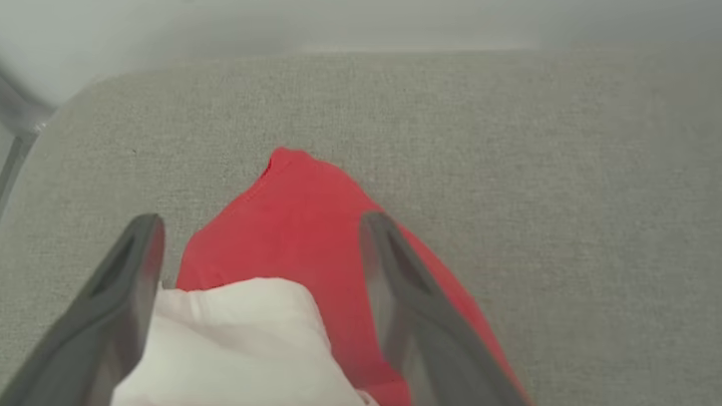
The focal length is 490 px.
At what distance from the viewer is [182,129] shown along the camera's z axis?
33.1cm

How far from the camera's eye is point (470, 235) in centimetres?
27.9

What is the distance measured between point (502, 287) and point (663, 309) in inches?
2.98

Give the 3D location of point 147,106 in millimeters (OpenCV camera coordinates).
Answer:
(-161, -74, 348)

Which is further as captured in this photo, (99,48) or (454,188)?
(99,48)

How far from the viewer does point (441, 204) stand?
29.0cm

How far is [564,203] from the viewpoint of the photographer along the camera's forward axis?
0.959 feet

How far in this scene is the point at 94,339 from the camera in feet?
0.225

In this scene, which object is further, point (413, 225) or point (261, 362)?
point (413, 225)

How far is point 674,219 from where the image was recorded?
0.287m

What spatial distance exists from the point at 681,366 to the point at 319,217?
7.08 inches

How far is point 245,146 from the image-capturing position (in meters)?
0.316

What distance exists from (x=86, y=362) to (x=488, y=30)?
1.665 ft

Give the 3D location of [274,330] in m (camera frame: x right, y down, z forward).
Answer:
(-0.033, 0.048, 0.183)

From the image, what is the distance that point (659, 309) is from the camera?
259mm

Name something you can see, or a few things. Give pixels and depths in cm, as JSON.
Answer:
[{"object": "bunched white sleeve", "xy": [244, 367], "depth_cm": 17.2}]

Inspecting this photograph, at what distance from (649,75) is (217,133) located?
28.2cm

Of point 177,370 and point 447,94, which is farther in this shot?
point 447,94
